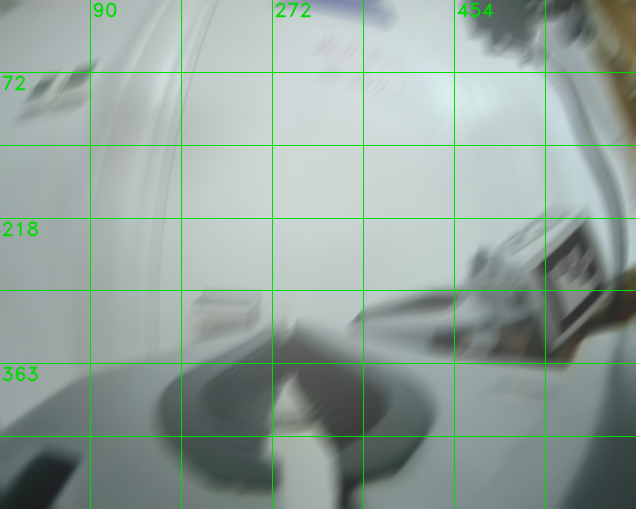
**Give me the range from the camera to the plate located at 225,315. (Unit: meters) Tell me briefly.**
0.243 m, roughly.

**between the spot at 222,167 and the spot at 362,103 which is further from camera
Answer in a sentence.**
The spot at 362,103 is the more distant one.

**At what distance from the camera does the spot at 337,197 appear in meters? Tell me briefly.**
0.298 m from the camera.

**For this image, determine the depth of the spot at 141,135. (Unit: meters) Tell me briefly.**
Maybe 0.218 m.

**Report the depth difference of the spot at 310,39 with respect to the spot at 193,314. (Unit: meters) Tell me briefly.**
By about 0.089 m.

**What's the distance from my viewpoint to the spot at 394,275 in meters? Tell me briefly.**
Roughly 0.309 m from the viewpoint.

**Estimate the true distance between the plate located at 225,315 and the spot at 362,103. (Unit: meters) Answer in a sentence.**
They're about 0.395 m apart.

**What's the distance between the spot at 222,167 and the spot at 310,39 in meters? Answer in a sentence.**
The distance is about 0.349 m.

